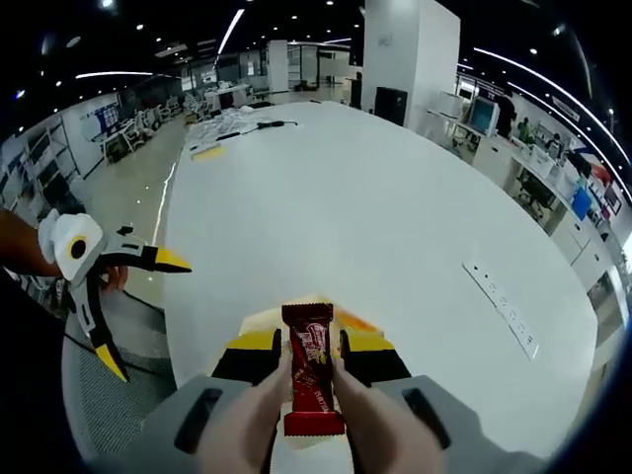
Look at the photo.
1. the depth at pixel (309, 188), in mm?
Estimated at 530 mm.
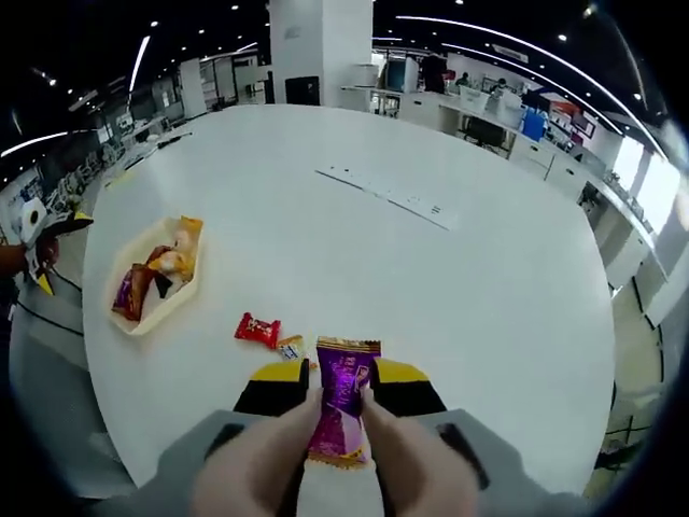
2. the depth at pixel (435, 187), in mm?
Estimated at 417 mm.
